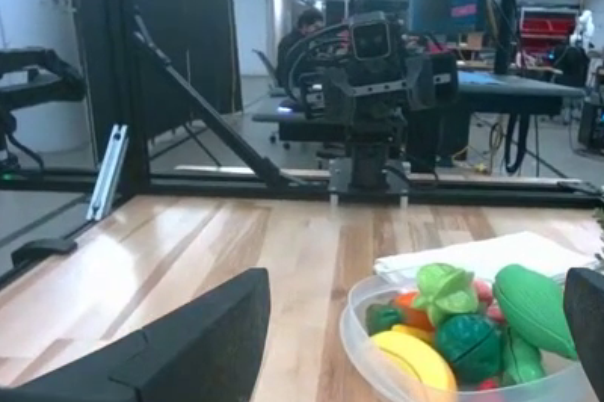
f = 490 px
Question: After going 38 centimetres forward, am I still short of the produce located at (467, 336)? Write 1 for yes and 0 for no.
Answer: 0

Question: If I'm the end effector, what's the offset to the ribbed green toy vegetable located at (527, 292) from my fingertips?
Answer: 10 centimetres right, 13 centimetres down and 22 centimetres forward to get there.

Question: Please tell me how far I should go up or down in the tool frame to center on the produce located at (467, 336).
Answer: 15 centimetres down in the tool frame.

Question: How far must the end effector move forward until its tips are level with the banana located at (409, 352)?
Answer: Around 19 centimetres to go.

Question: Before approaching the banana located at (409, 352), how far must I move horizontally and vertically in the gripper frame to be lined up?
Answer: Aligning the claw with the banana located at (409, 352) in the gripper's own frame takes 2 centimetres right and 16 centimetres down.

